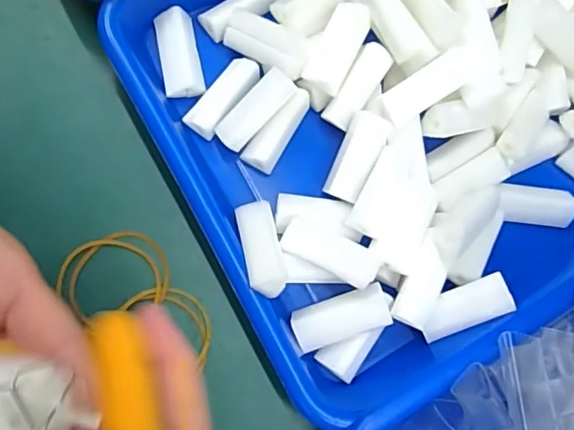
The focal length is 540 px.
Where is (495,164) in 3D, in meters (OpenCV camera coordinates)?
(0.110, -0.027, 0.285)

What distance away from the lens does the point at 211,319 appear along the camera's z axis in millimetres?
266

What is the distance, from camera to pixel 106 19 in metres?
0.260

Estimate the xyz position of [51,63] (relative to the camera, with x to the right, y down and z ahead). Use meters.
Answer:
(-0.127, -0.082, 0.284)

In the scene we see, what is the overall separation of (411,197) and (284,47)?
99 mm

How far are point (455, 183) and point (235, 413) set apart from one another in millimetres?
157

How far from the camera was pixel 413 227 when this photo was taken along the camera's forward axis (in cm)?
26.0

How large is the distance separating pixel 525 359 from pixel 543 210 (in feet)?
0.268

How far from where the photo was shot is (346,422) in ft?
0.791

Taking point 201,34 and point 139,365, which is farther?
point 201,34

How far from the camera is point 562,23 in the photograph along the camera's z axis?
29.4cm

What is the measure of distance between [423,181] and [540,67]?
0.114 metres

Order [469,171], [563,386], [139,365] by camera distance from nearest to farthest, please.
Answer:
[139,365], [563,386], [469,171]

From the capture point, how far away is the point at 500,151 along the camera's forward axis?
0.945ft

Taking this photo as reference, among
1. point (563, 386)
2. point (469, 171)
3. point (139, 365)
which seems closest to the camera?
point (139, 365)

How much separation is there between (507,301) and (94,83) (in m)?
0.238

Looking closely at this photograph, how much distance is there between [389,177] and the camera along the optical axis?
268 millimetres

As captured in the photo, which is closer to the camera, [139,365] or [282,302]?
[139,365]

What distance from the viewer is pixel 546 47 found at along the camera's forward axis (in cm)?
30.3

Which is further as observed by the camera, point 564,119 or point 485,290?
point 564,119

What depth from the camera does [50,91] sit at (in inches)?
11.07

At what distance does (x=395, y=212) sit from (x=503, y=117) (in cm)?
8.8

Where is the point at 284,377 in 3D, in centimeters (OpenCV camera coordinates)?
(-0.1, 7.4, 24.7)
